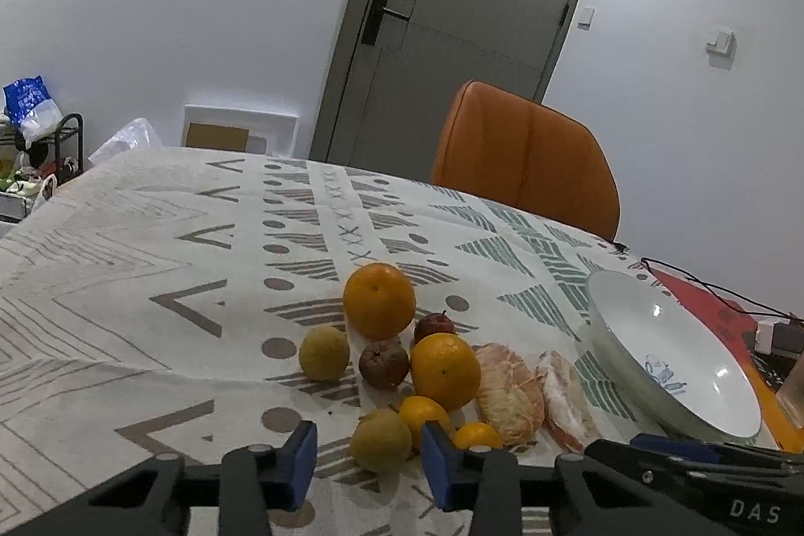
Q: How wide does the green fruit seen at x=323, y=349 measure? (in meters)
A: About 0.025 m
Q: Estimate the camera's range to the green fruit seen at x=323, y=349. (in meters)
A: About 0.202 m
